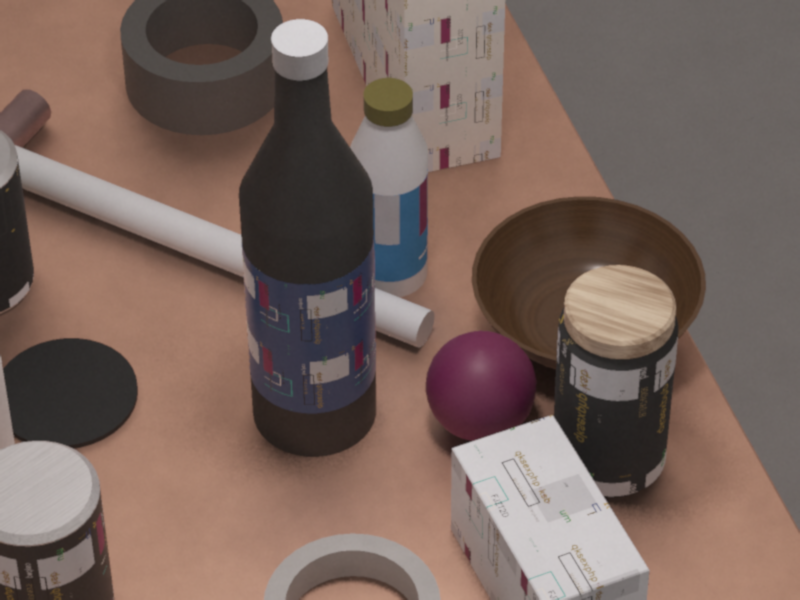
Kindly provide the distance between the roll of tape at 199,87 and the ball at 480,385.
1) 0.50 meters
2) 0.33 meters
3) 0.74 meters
2
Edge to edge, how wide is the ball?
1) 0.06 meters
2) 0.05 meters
1
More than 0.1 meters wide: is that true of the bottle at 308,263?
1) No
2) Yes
1
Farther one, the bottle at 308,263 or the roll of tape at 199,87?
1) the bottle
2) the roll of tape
2
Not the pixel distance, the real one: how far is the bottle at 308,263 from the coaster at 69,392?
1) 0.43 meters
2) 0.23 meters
2
